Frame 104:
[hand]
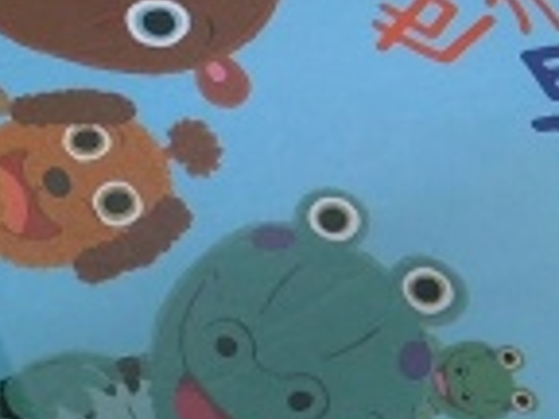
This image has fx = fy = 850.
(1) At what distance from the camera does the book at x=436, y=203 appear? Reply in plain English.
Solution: Roughly 10.5 cm from the viewpoint.
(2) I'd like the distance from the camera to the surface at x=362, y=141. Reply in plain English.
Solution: About 10.9 cm from the camera.
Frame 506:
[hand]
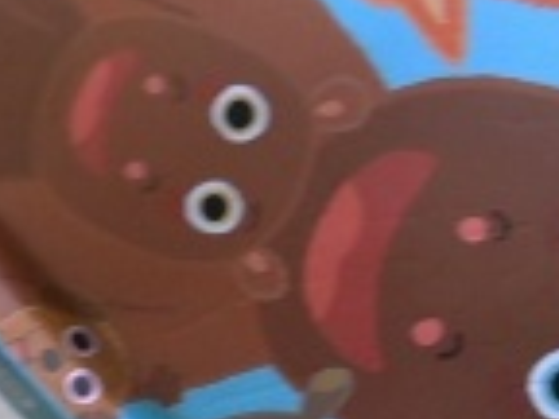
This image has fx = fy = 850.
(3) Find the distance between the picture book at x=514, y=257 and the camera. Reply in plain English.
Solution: It's 9.3 cm away.
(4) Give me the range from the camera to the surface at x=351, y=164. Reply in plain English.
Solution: Depth: 8.5 cm.
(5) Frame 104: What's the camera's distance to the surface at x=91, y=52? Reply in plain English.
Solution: That's 11.2 cm.
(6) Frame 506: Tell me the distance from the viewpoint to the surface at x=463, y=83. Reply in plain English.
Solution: Estimated at 9.0 cm.
